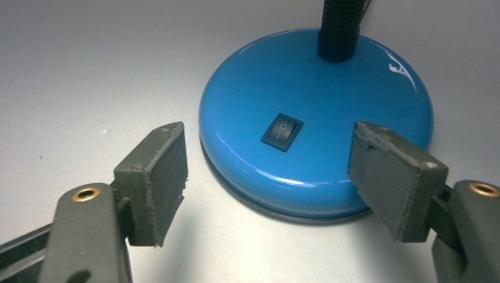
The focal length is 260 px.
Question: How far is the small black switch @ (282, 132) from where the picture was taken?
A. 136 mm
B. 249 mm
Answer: A.

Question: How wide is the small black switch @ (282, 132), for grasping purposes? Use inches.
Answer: 0.5 in

